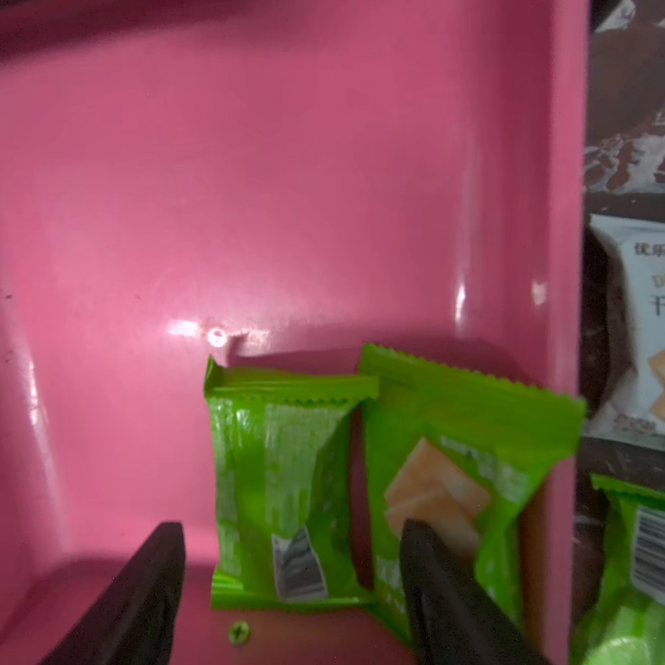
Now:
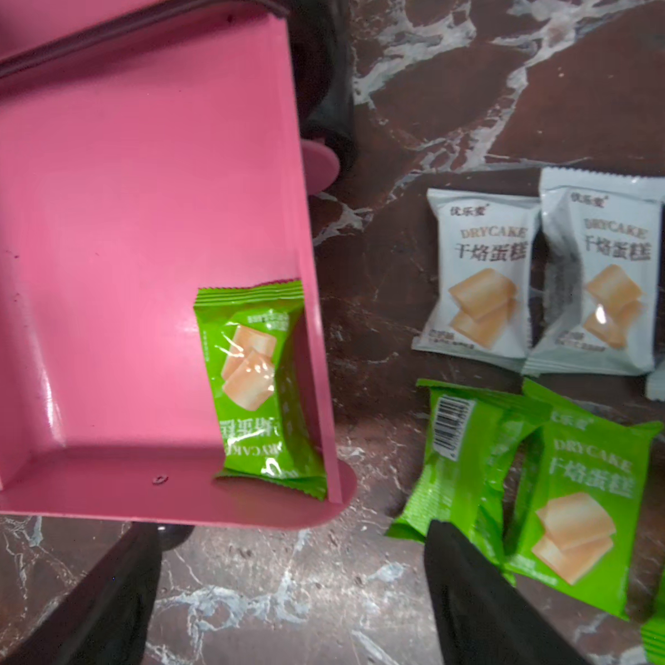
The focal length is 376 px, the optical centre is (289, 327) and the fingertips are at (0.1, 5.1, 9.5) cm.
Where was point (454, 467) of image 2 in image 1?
out of view
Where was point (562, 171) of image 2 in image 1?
out of view
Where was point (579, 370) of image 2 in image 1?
out of view
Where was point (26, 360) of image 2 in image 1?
[25, 447]
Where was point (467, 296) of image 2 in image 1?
out of view
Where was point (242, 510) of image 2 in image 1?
out of view
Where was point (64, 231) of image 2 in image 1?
[85, 260]
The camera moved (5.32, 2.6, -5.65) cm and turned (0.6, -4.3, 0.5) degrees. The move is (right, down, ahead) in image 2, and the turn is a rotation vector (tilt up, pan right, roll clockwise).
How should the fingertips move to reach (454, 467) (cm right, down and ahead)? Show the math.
Match in image 1: out of view, so can't triangulate
Depth by eye ≈ 15.4 cm
Right of the camera ≈ 6.8 cm
Down from the camera ≈ 5.4 cm
From the fingertips = (right, down, depth) − fingertips = (6.8, 5.4, 15.4) − (0.1, 5.1, 9.5) = (6.7, 0.3, 5.9) cm
Would the fingertips close on that exact spot? no
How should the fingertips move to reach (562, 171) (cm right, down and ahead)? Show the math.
Match in image 1: out of view, so can't triangulate
Depth by eye ≈ 16.1 cm
Right of the camera ≈ 11.7 cm
Down from the camera ≈ -6.2 cm
From the fingertips = (right, down, depth) − fingertips = (11.7, -6.2, 16.1) − (0.1, 5.1, 9.5) = (11.6, -11.3, 6.6) cm
Would the fingertips close on that exact spot? no
